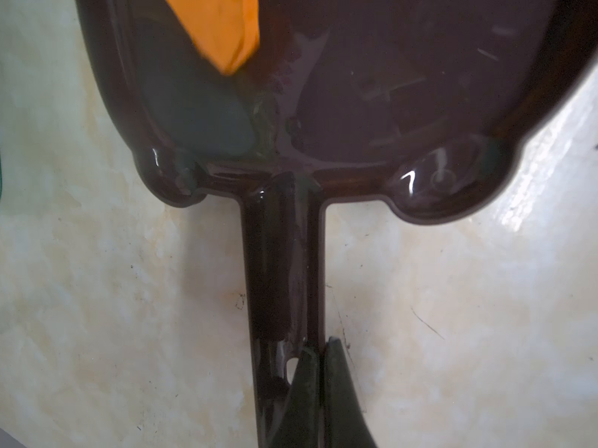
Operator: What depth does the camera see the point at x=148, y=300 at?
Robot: About 16.5 centimeters
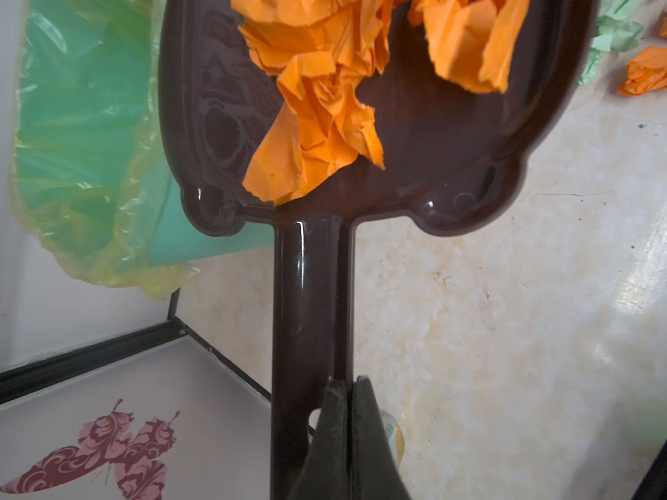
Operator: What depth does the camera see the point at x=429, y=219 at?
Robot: About 8.8 centimeters
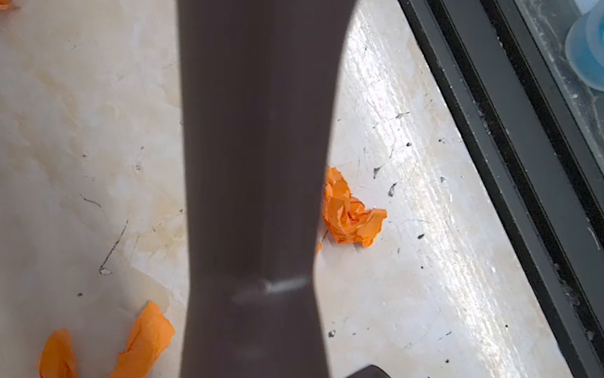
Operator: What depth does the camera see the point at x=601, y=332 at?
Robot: About 29.6 centimeters
